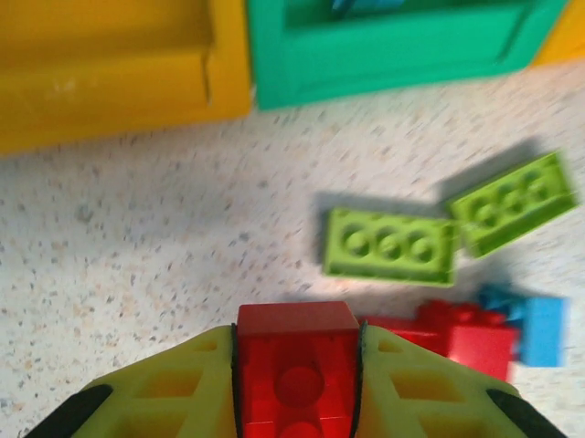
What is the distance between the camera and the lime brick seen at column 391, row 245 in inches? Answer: Roughly 6.7 inches from the viewpoint.
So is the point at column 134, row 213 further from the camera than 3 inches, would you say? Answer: yep
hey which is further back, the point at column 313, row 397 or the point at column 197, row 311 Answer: The point at column 197, row 311 is the more distant one.
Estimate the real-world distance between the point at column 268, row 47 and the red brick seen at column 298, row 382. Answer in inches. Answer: Looks like 4.0 inches.
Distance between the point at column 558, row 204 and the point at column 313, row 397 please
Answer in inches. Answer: Looks like 6.9 inches.
